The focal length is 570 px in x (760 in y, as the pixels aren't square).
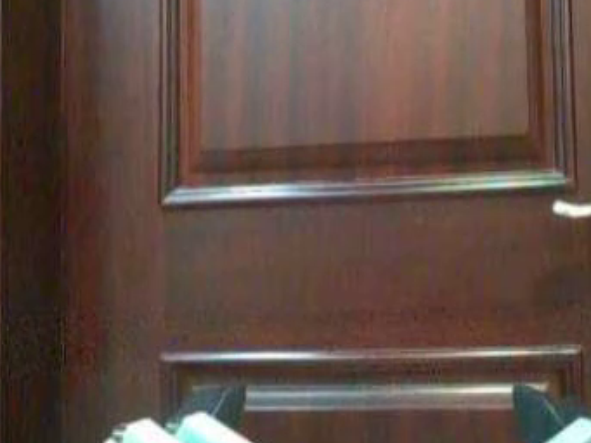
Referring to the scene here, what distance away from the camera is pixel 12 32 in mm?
603

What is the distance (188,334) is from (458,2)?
0.41 metres

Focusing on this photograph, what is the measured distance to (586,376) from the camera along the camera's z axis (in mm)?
555

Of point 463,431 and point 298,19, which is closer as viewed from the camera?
point 463,431

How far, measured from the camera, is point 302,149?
0.63m

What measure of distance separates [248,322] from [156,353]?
109 mm

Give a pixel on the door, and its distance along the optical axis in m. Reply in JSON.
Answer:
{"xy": [363, 102], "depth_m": 0.613}

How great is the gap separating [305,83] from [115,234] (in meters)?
0.25

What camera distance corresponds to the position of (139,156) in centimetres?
66.1

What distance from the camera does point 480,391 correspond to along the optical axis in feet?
1.90

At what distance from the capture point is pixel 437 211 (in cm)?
59.2

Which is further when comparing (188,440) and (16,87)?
(16,87)

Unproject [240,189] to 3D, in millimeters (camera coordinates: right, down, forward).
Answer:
(-59, -27, 639)

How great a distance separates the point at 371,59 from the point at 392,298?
198 mm

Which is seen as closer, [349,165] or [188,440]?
[188,440]

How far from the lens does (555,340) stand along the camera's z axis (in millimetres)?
563

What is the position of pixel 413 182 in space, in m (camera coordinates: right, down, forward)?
(0.130, -0.032, 0.598)

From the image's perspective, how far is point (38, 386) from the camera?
0.63 metres
